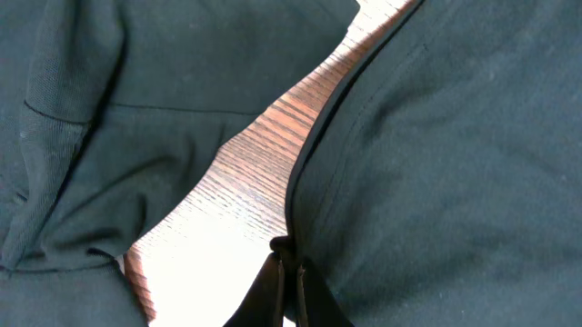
Input: Please identify which of the surface at 334,64 and the surface at 51,129 is nearest the camera.
Output: the surface at 51,129
Input: Give me the depth of the surface at 532,59. (Unit: cm) No need to be exact.
Output: 18 centimetres
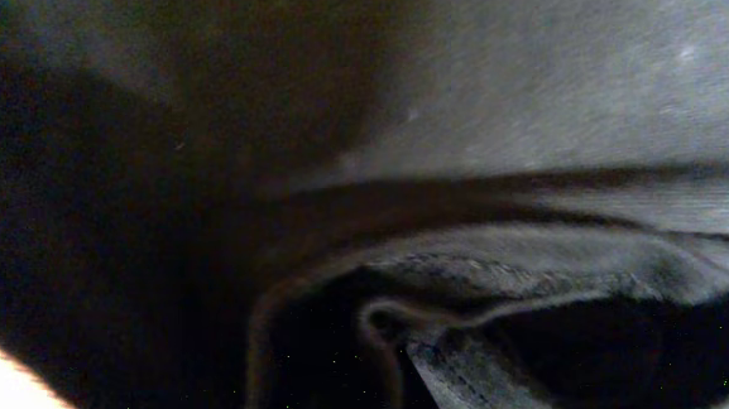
Input: Please identify which of the surface at 20,67 and the surface at 535,283 is nearest the camera.
Output: the surface at 20,67
Input: Give me the depth of the surface at 595,216. (Unit: cm) No need to be exact.
Output: 8 centimetres
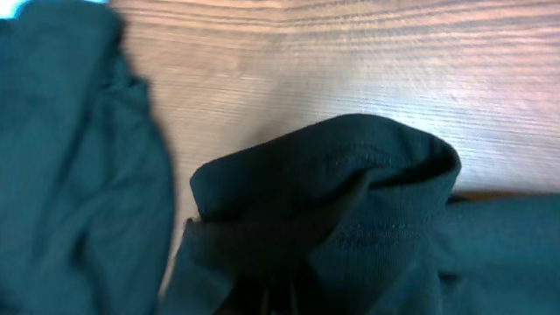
Input: Give me the depth of the surface at 390,76. (Unit: cm) No need to be exact.
Output: 22 centimetres
